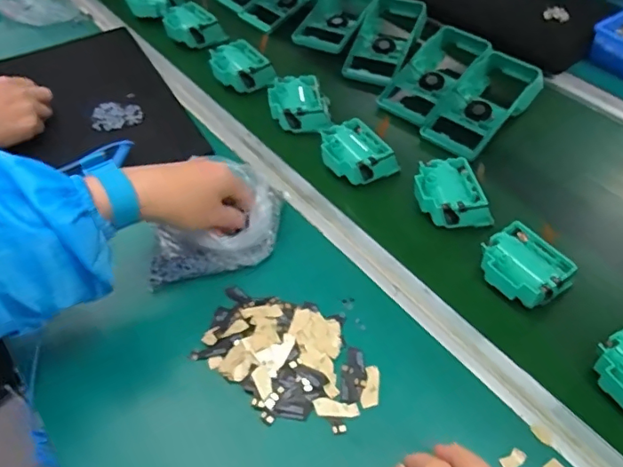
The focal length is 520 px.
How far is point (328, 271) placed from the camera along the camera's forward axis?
1.712ft

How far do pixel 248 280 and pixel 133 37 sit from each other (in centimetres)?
51.8

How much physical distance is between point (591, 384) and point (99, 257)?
0.426 m

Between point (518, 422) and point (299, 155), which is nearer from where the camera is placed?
point (518, 422)

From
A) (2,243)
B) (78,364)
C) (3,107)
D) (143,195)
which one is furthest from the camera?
(3,107)

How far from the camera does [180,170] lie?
18.59 inches

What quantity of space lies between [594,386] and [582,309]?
0.078 metres

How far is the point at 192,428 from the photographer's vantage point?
53.0 centimetres

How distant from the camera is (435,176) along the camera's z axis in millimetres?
572

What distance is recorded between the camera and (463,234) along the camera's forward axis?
55.6 cm

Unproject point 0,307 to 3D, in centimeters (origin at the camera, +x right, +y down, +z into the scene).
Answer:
(-21.7, 5.2, 37.7)

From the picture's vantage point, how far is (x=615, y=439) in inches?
16.46

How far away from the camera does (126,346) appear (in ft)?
1.797

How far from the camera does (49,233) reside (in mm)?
386

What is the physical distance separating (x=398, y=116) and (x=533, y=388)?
0.385 metres

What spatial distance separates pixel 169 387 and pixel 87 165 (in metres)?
0.238

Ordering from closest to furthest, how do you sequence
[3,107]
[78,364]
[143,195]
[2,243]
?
[2,243], [143,195], [78,364], [3,107]

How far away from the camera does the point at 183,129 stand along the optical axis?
73.8 centimetres

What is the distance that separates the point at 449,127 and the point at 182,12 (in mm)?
473

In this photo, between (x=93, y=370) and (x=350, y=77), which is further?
(x=350, y=77)

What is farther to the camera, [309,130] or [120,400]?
[309,130]

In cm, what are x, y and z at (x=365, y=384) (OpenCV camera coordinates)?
(4.6, 12.9, 44.4)

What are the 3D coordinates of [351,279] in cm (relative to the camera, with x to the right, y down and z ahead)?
(4.0, 4.5, 51.5)
